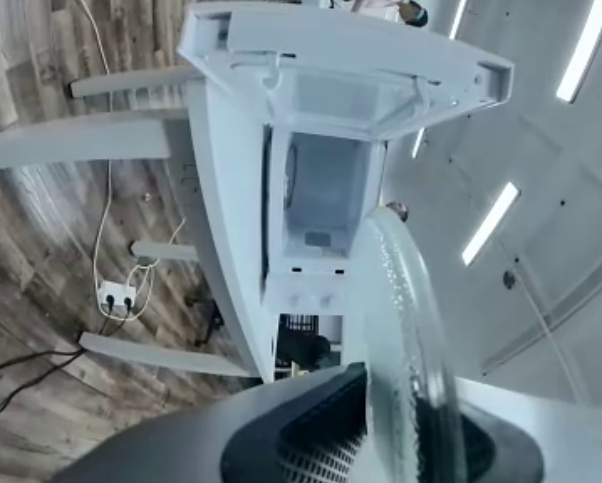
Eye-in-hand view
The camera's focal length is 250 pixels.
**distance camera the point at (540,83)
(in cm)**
approx. 191.4cm

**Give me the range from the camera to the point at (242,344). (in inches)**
approx. 24.8in

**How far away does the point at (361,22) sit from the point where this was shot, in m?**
approx. 0.126m

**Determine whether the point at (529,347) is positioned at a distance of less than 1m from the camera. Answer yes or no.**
no

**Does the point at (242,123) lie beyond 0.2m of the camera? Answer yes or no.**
yes

